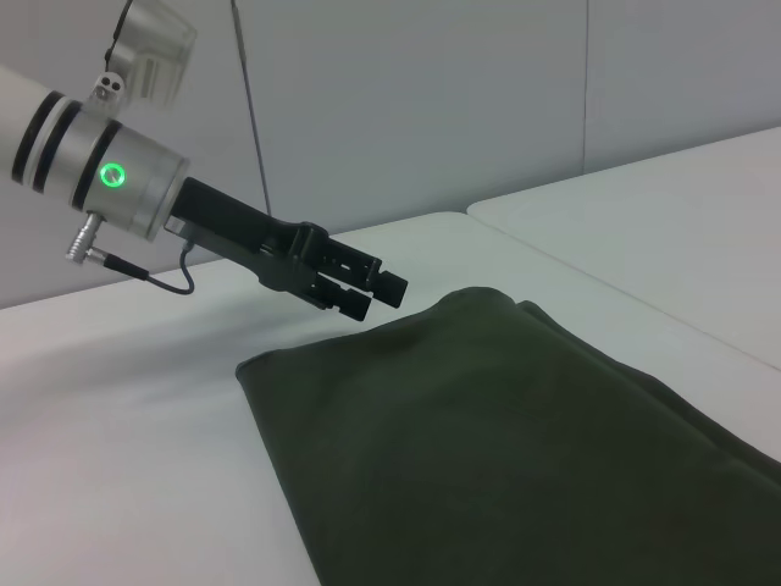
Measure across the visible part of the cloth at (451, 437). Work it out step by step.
True size ≈ 26.4 cm
Edge pixels: (262, 437), (735, 437)
Size in pixels = 735 − 262 = 473 px
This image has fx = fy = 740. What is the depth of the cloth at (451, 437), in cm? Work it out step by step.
Distance = focal length × true size ÷ size in pixels = 740 × 26.4 ÷ 473 = 41.3 cm
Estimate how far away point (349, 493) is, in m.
0.385
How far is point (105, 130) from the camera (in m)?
0.420
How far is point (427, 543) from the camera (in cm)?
35.1
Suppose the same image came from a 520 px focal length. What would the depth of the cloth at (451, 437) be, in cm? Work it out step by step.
Distance = focal length × true size ÷ size in pixels = 520 × 26.4 ÷ 473 = 29.0 cm
